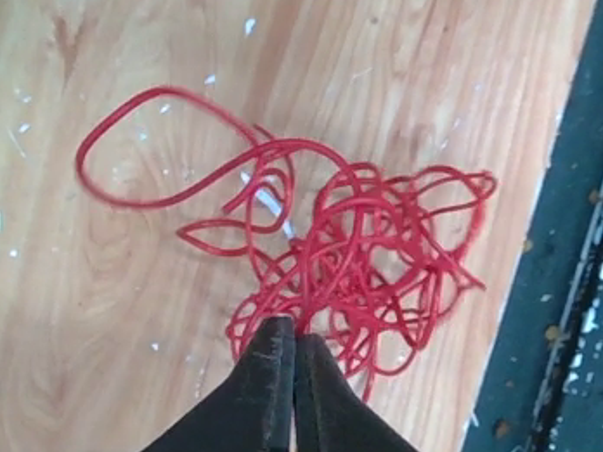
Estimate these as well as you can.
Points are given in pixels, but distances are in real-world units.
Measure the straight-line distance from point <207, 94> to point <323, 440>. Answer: 22.9cm
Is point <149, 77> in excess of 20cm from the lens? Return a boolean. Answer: True
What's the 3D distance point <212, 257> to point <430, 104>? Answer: 11.0cm
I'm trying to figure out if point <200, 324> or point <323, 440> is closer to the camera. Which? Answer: Point <323, 440>
